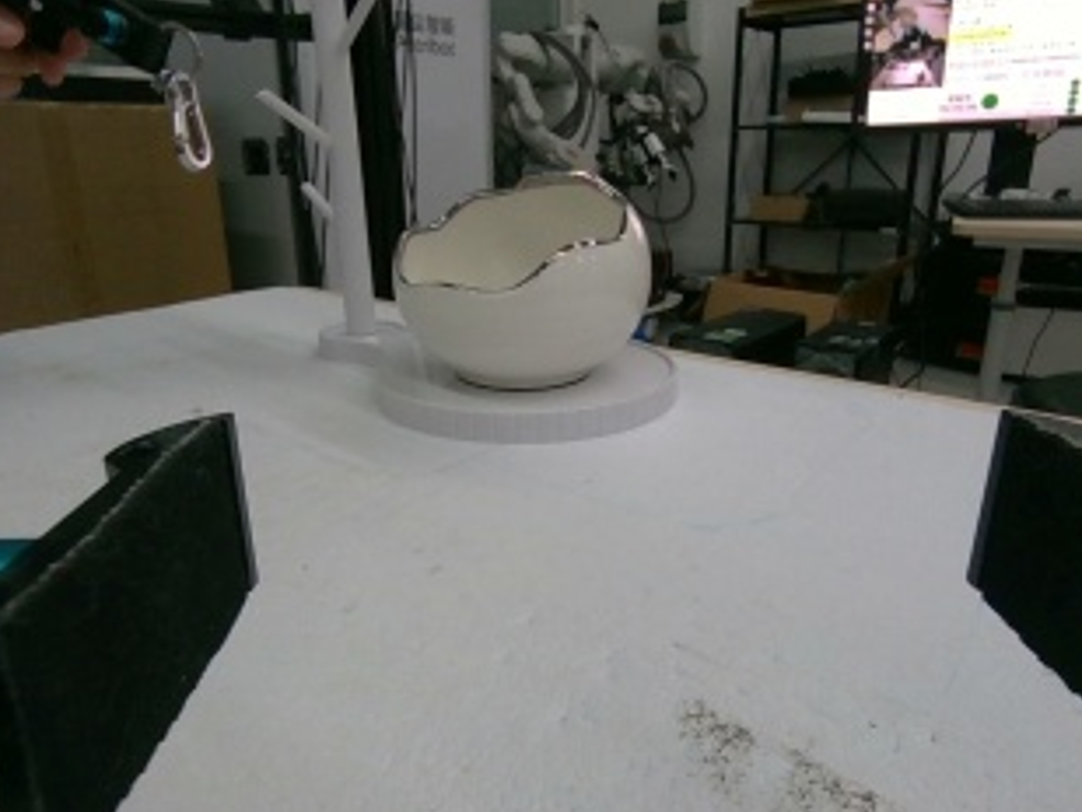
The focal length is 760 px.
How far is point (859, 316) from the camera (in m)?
2.56
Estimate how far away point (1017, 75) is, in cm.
144.8
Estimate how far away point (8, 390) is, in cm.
46.4
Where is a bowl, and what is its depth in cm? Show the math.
Location: (509, 316)
Edges: (409, 324), (646, 250)
Apparent size = √((646 − 409)² + (324 − 250)²) = 248 px
True size ≈ 12.2 cm
Distance = focal length × true size / apparent size = 760 × 12.2 / 248 = 37.4 cm
